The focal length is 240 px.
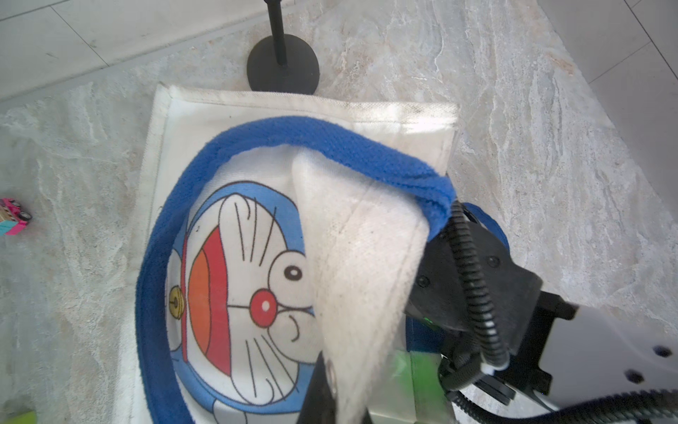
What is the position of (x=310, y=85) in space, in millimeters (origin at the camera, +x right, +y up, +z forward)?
(-33, 190, 362)

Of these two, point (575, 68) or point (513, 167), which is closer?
point (513, 167)

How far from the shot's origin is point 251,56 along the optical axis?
363 millimetres

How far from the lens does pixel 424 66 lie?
391 millimetres

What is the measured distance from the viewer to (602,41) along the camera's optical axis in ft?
1.325

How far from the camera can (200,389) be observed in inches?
5.24

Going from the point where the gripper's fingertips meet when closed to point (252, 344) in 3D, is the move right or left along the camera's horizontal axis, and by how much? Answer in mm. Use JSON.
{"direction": "left", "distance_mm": 42}

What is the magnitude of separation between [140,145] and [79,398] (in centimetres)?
31.1

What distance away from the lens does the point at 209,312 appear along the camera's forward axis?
13.6cm

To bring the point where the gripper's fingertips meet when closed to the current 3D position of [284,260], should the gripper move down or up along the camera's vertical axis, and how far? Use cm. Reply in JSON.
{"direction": "up", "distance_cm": 2.9}

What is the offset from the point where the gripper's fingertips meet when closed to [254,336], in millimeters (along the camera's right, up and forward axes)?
(-41, -8, 31)

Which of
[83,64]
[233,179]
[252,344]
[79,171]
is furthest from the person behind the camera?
[83,64]

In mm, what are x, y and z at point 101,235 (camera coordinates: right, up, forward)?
(-311, -20, 320)

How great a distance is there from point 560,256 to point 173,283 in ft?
1.610

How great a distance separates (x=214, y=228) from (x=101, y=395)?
0.325 metres

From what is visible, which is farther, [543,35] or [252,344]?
[543,35]

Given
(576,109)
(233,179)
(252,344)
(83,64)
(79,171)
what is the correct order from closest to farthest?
(252,344), (233,179), (79,171), (83,64), (576,109)

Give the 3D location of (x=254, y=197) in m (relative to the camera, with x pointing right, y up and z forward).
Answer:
(-0.046, 0.012, 0.139)

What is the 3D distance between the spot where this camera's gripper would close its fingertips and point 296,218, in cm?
6.3

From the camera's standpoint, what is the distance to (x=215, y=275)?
0.451 ft

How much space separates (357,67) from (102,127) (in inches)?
15.34

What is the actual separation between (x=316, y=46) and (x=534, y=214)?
1.390 ft

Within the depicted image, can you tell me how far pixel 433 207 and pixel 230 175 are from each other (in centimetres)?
11.9

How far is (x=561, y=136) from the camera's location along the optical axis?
388 mm

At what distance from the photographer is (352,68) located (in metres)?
0.382

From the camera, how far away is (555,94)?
40.0cm

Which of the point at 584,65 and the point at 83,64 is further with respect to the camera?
the point at 584,65
